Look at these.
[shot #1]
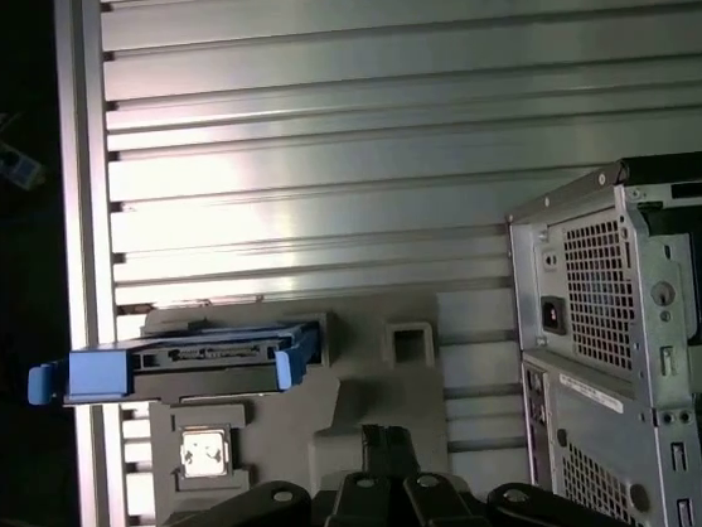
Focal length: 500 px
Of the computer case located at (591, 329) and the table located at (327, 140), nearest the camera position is the computer case.
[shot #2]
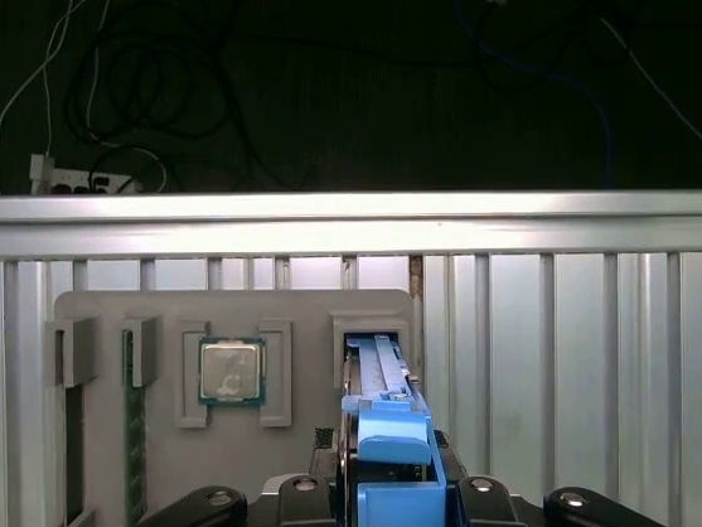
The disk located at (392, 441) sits 4.7 inches from the camera.
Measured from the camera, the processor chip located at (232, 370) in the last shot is 10.9 inches away.
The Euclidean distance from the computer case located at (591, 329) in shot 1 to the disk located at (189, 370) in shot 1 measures 8.5 inches.
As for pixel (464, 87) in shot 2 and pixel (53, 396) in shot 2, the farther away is pixel (464, 87) in shot 2.
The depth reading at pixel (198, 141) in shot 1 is 15.1 inches.
